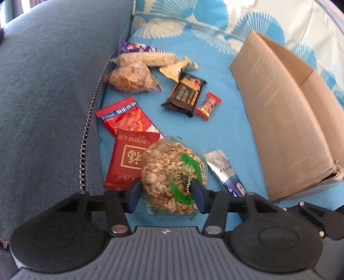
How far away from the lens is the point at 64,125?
12.4 centimetres

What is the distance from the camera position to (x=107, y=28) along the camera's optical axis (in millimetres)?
197

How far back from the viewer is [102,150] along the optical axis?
208mm

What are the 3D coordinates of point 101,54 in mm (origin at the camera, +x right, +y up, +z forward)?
(-98, 134, 197)

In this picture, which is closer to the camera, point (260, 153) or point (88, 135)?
point (88, 135)

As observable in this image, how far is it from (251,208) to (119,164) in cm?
15.2

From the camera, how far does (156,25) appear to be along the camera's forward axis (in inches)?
16.92

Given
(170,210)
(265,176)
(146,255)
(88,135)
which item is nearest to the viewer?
(146,255)

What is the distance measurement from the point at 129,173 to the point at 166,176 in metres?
0.060

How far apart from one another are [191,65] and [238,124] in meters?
0.158

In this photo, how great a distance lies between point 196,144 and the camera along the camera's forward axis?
236 mm

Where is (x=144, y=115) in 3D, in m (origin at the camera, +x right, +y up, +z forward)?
(-0.034, 0.043, 0.234)

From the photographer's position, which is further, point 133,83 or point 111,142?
point 133,83

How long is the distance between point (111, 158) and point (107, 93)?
12.6cm

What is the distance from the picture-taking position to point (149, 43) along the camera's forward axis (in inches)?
14.49

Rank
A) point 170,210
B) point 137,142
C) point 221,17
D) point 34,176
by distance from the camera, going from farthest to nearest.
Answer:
point 221,17 > point 137,142 > point 170,210 > point 34,176

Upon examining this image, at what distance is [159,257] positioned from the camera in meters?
0.046

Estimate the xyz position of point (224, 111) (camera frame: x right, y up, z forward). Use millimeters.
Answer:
(109, 62, 287)

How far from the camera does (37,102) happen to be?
8.5cm

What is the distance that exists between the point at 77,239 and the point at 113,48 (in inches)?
12.28

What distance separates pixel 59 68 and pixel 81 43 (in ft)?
0.178

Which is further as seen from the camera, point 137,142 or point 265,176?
point 265,176

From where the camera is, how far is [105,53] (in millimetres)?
213
